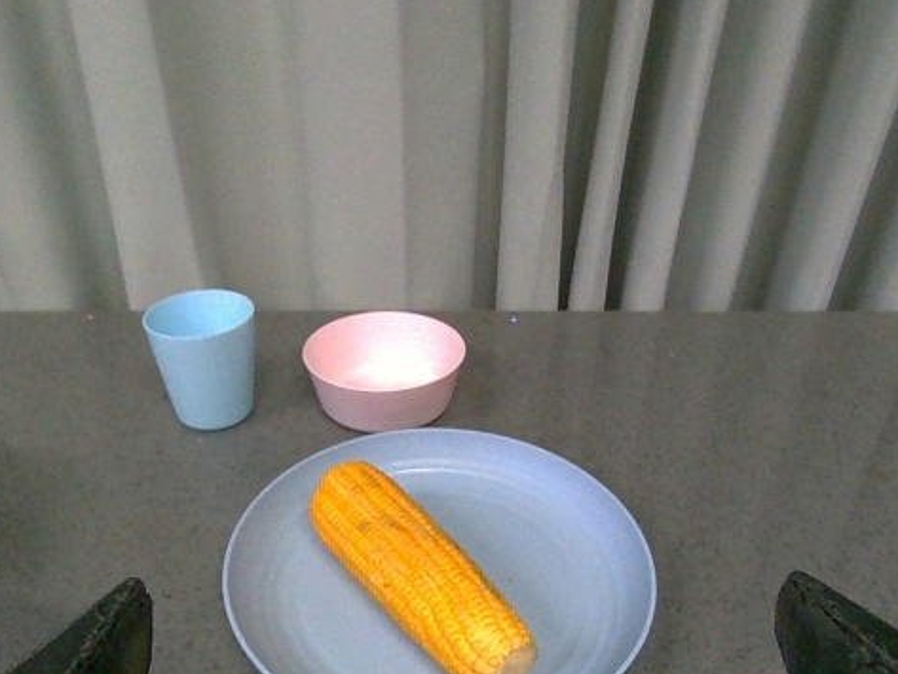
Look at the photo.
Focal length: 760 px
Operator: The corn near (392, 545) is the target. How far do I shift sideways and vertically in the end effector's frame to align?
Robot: left: 12 mm, down: 173 mm
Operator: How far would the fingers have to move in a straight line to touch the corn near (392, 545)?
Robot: 282 mm
